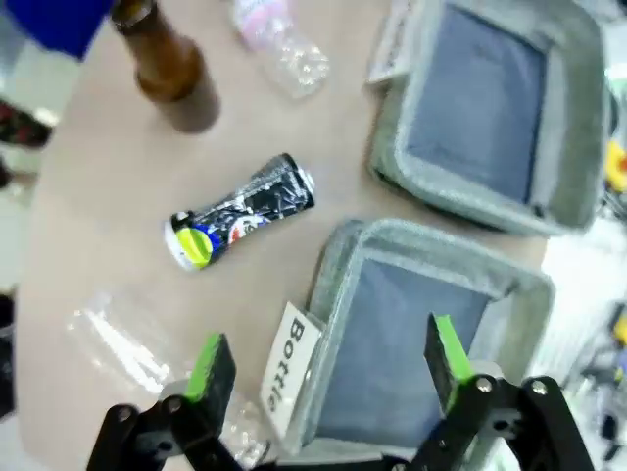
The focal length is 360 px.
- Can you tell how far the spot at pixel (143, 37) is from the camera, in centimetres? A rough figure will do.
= 16
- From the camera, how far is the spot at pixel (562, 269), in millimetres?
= 543
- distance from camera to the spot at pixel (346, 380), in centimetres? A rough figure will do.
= 35
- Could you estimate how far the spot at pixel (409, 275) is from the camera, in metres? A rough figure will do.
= 0.35
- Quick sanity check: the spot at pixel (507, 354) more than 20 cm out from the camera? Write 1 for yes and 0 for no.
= 1
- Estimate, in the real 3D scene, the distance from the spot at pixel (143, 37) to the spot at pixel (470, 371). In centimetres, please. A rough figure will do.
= 22
